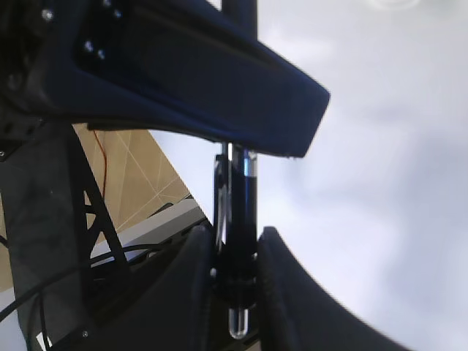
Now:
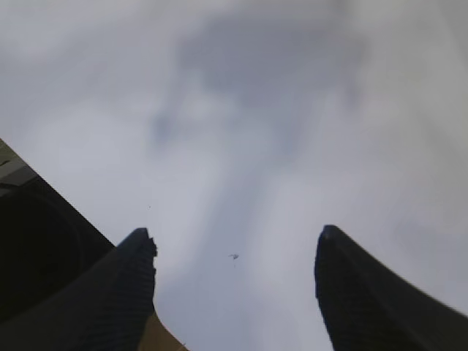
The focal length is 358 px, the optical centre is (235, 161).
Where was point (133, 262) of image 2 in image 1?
on the gripper
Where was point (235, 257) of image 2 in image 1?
out of view
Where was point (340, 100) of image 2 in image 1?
out of view
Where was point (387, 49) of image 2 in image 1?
out of view
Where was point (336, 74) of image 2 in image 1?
out of view
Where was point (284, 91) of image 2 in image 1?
out of view
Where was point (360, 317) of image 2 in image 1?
on the gripper
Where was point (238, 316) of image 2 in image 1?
out of view
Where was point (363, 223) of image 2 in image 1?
out of view
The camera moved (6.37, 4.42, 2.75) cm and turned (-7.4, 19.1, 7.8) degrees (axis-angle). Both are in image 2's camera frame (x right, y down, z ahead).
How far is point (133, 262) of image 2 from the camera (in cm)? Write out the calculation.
In image 1: it moves with the camera, so can't triangulate
Depth by eye ≈ 9.7 cm
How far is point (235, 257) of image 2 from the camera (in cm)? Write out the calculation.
In image 1: out of view, so can't triangulate
Depth by eye ≈ 34.1 cm
